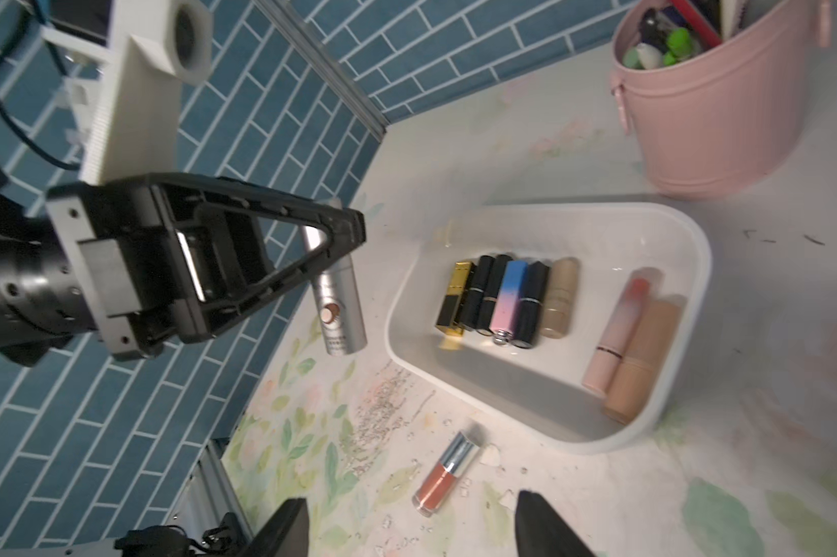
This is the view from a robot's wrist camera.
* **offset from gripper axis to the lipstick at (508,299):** right 3.9 inches; down 1.9 inches
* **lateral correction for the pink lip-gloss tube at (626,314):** right
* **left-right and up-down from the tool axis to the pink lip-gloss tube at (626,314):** right 6.6 inches; down 1.1 inches
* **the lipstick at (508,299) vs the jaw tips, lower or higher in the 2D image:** higher
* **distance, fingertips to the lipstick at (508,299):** 10.4 inches
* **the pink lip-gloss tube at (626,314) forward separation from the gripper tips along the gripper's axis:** 6.8 inches
